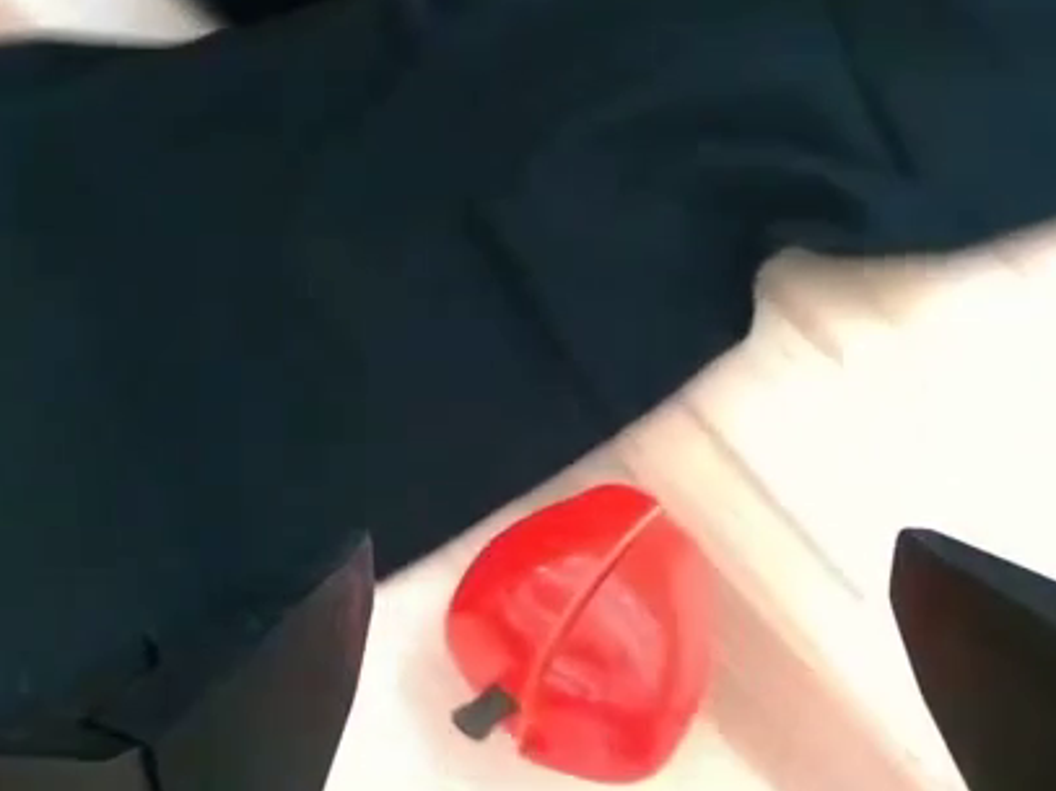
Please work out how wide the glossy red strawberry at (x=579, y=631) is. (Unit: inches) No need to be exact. about 2 in
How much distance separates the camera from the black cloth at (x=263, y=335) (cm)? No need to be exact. about 22 cm
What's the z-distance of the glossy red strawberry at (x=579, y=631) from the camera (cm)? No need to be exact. about 16 cm
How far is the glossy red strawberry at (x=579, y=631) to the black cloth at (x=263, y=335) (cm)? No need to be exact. about 12 cm
